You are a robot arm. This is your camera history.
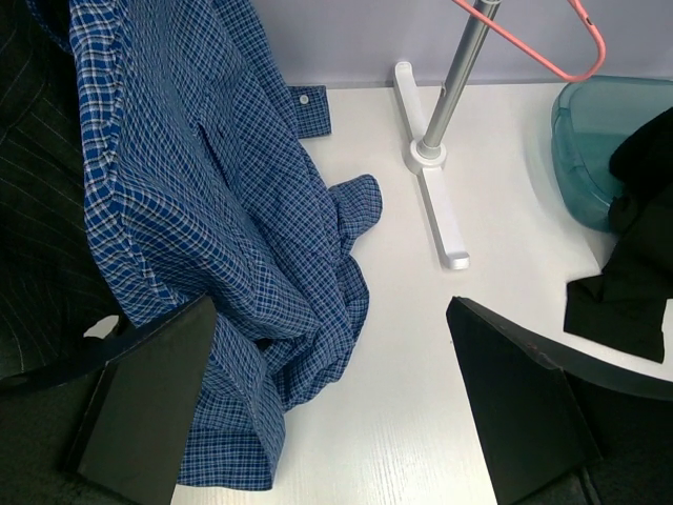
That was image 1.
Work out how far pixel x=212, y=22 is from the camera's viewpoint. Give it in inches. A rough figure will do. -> 14 inches
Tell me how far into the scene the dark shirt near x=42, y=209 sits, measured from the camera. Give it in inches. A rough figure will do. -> 10 inches
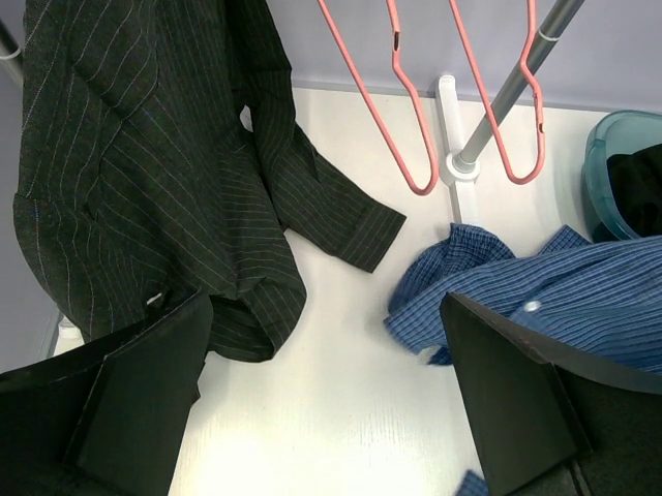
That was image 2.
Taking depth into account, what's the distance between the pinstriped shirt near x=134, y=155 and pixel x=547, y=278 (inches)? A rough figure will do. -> 17 inches
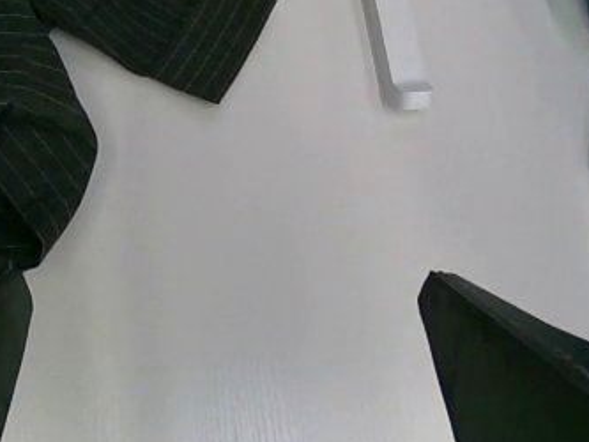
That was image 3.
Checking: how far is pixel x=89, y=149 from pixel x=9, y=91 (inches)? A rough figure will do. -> 3 inches
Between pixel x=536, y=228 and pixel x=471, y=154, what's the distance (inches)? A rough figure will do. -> 3 inches
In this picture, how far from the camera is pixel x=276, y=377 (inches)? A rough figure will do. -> 18 inches
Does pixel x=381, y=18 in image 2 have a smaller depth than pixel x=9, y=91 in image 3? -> no
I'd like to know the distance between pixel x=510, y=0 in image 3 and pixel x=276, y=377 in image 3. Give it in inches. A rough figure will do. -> 15 inches
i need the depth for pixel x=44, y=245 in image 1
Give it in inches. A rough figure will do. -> 10 inches
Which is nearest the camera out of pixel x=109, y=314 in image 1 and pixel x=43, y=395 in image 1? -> pixel x=43, y=395 in image 1
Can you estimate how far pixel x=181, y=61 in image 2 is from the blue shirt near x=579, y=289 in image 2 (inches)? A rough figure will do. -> 19 inches
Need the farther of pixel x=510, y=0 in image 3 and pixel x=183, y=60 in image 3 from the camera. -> pixel x=510, y=0 in image 3
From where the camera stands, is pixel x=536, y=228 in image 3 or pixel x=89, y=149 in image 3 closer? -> pixel x=89, y=149 in image 3
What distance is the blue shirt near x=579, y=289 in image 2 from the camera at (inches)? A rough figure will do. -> 18 inches
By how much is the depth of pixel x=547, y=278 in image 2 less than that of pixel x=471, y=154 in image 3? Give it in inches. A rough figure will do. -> 3 inches
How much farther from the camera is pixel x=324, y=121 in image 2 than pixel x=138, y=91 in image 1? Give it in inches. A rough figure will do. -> 18 inches
